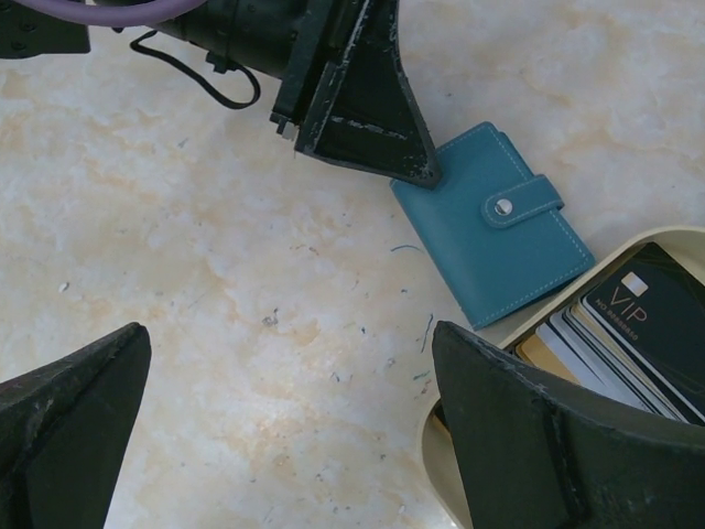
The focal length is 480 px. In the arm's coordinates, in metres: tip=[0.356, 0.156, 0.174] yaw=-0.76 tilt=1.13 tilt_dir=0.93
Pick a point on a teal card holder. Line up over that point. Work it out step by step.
Teal card holder: pixel (508, 252)
Where the gripper would land: (355, 360)
Offset right in the image ≈ 0.091 m
Offset up in the image ≈ 0.057 m
Image right, in the arm's axes = (cos(yaw), sin(yaw)) = (cos(-0.76), sin(-0.76)) = (0.725, -0.689)
Image up, in the arm's axes = (-sin(yaw), cos(yaw)) = (0.689, 0.725)
Move = offset right · image right + offset up · image up = 0.091 · (0.725, -0.689) + 0.057 · (0.689, 0.725) = (0.105, -0.021) m
Target = tip + move = (0.356, 0.156) + (0.105, -0.021) = (0.461, 0.135) m
Length of the move = √(0.105² + (-0.021)²) = 0.107 m
Lined up to begin with (within 0.02 m)? 0.107 ≥ 0.02, so no
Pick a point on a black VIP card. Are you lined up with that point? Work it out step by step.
Black VIP card: pixel (703, 352)
Where the gripper would land: (355, 360)
Offset right in the image ≈ 0.172 m
Offset up in the image ≈ 0.001 m
Image right, in the arm's axes = (cos(yaw), sin(yaw)) = (cos(-0.76), sin(-0.76)) = (0.725, -0.689)
Image up, in the arm's axes = (-sin(yaw), cos(yaw)) = (0.689, 0.725)
Move = offset right · image right + offset up · image up = 0.172 · (0.725, -0.689) + 0.001 · (0.689, 0.725) = (0.125, -0.118) m
Target = tip + move = (0.356, 0.156) + (0.125, -0.118) = (0.481, 0.038) m
Length of the move = √(0.125² + (-0.118)²) = 0.172 m
Lined up (within 0.02 m)? 0.172 ≥ 0.02, so no
